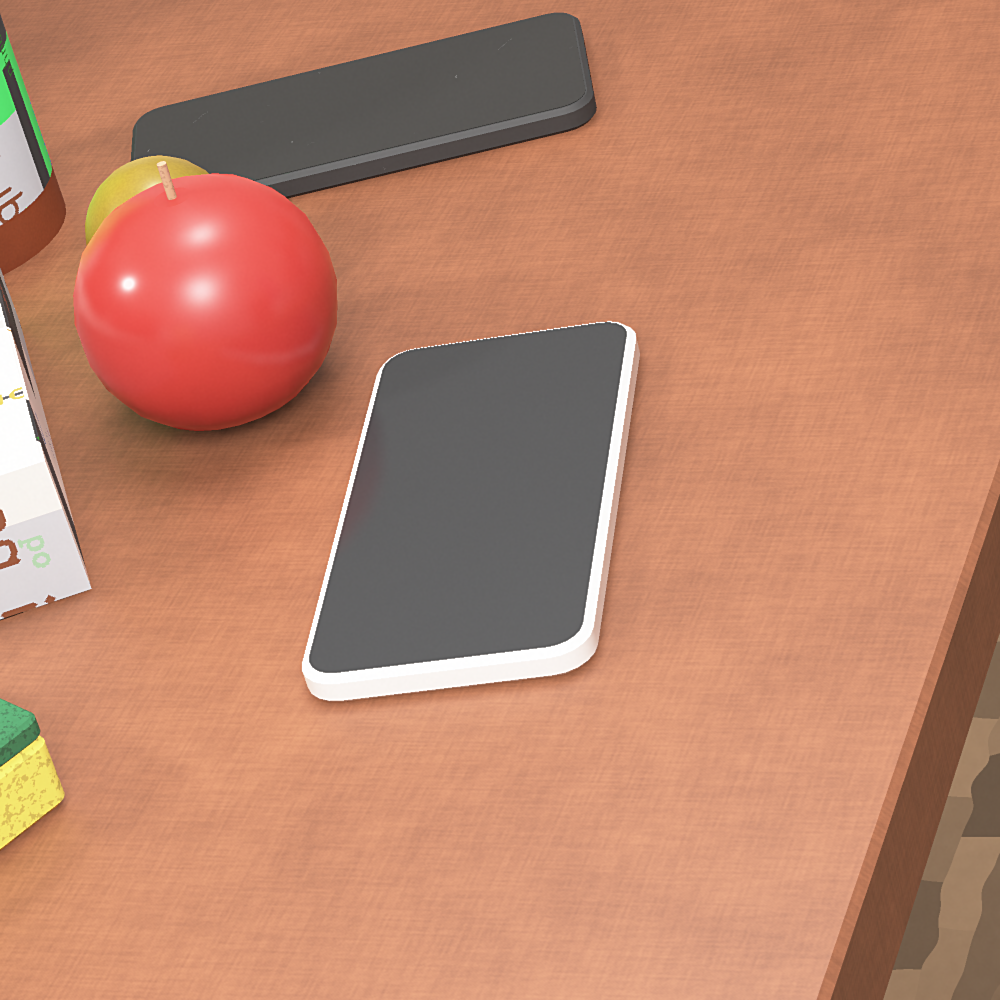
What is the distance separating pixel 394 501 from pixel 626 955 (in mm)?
183

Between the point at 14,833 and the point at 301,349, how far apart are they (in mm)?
169

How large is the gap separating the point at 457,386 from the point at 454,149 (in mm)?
142

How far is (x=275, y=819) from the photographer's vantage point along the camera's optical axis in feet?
2.562

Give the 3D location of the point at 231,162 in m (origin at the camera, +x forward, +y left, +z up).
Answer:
(1.042, 0.080, 0.101)

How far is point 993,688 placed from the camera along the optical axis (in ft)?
6.120

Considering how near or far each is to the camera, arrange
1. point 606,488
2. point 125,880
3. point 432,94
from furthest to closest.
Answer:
point 432,94 → point 606,488 → point 125,880

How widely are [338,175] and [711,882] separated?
1.178ft

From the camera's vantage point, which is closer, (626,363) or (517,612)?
(517,612)

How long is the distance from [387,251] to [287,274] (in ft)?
0.321

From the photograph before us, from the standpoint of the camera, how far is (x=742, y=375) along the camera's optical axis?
891mm

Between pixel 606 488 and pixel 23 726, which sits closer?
pixel 23 726

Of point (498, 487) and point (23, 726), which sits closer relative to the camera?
point (23, 726)

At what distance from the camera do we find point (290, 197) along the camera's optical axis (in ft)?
3.384

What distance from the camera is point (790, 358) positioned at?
892mm

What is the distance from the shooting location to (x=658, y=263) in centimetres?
94.8

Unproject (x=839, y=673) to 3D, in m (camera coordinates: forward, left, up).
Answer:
(0.777, -0.076, -0.039)

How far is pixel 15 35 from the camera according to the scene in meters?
1.179

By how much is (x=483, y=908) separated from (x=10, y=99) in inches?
14.86

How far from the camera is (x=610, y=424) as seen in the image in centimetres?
87.0

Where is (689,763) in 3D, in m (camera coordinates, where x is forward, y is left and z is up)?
(0.763, -0.042, -0.058)

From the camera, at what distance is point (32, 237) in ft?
3.402

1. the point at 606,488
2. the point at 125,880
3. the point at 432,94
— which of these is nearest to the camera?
the point at 125,880
